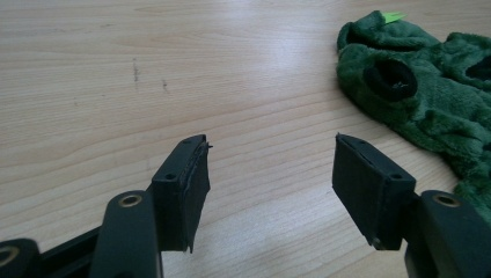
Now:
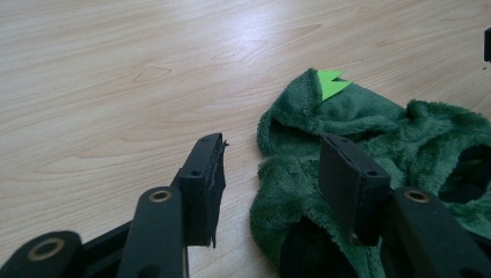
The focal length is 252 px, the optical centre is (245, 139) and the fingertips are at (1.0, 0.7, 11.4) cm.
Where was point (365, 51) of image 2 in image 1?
[414, 16]
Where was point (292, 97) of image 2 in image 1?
[362, 24]
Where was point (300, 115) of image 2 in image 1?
[369, 30]
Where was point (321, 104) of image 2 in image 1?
[384, 25]
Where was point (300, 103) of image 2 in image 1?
[368, 25]
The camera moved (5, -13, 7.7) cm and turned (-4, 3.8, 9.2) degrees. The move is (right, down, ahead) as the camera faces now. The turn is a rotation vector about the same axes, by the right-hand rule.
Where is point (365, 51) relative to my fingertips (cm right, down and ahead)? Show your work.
Match in image 1: (414, 16)
Lens distortion: small
Without the rotation = (414, 16) rotated by (4, -3.8, -9.2) degrees = (374, -26)
Shift in y = -26 - 51 = -77 px
Pixels from centre = -26 - 139 = -165 px
Depth = (focal length × move down - pixels from centre × move ahead) / shift = (252 × (-13) - (-165) × 7.7) / (-77) = (-3276 - (-1270.5)) / (-77) = -2005.5 / (-77) = 26.0 cm
Right of the camera = (x - centre x) × depth / focal length = (365 - 245) × 26.0 / 252 = 12.4 cm
Down from the camera = (y - centre y) × depth / focal length = (51 - 139) × 26.0 / 252 = -9.1 cm
Offset = (right, down, depth) - fingertips = (12.4, -9.1, 26.0) - (1.0, 0.7, 11.4) = (11.4, -9.8, 14.6) cm
Would the fingertips close on that exact spot? no
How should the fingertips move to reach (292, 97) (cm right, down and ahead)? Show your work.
Match in image 1: (362, 24)
Lens distortion: small
Without the rotation = (362, 24) rotated by (4, -3.8, -9.2) degrees = (325, -11)
Shift in y = -11 - 97 = -108 px
Pixels from centre = -11 - 139 = -150 px
Depth = (focal length × move down - pixels from centre × move ahead) / shift = (252 × (-13) - (-150) × 7.7) / (-108) = (-3276 - (-1155)) / (-108) = -2121 / (-108) = 19.6 cm
Right of the camera = (x - centre x) × depth / focal length = (292 - 245) × 19.6 / 252 = 3.7 cm
Down from the camera = (y - centre y) × depth / focal length = (97 - 139) × 19.6 / 252 = -3.3 cm
Offset = (right, down, depth) - fingertips = (3.7, -3.3, 19.6) - (1.0, 0.7, 11.4) = (2.7, -4.0, 8.2) cm
Would the fingertips close on that exact spot? no
